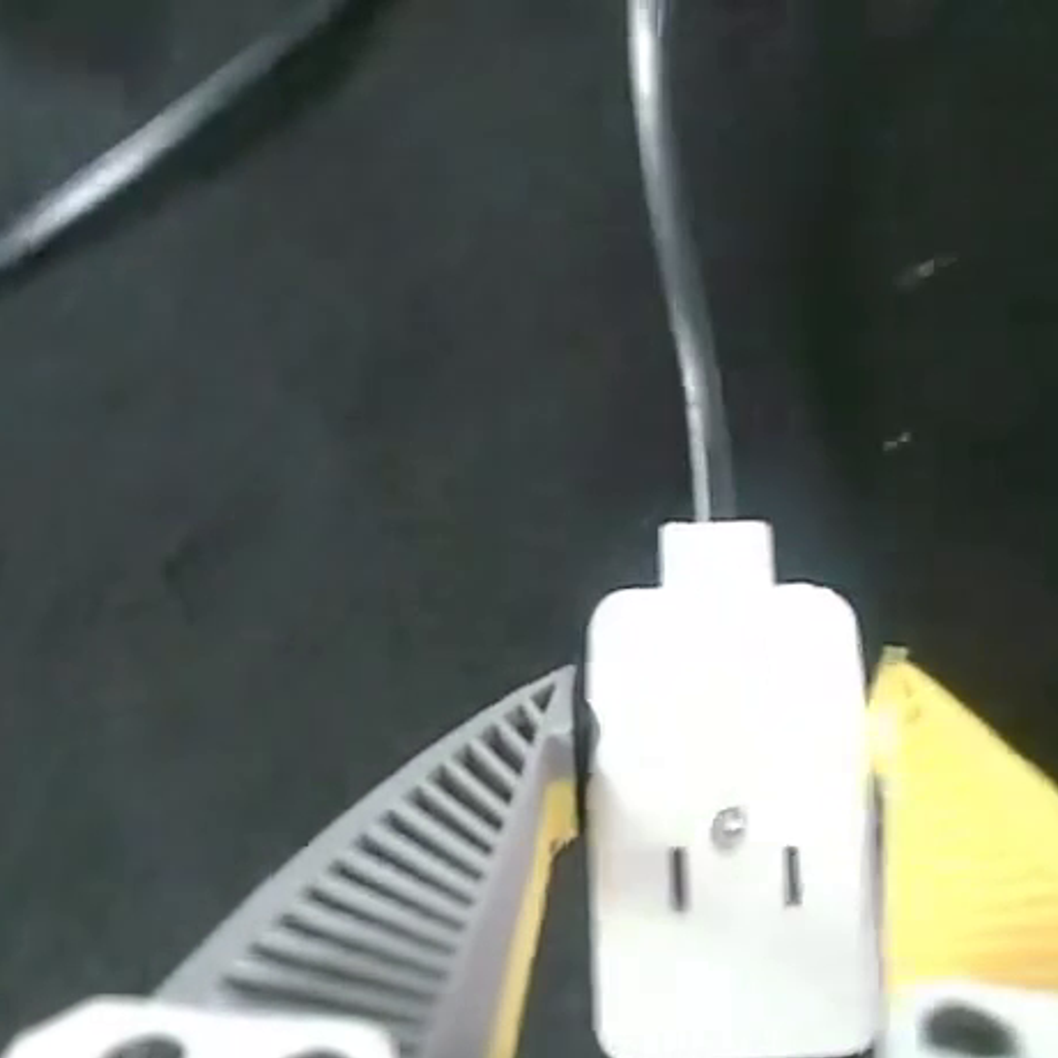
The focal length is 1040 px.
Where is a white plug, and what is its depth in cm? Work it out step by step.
Pixel: (730, 771)
Edge pixels: (590, 799), (868, 786)
Size in pixels = sqrt((868 - 590)**2 + (799 - 786)**2) = 278 px
True size ~ 3.1 cm
Distance from the camera = focal length * true size / size in pixels = 1040 * 3.1 / 278 = 11.6 cm
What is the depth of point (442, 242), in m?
0.15
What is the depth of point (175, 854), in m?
0.16
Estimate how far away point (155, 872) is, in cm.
16.2
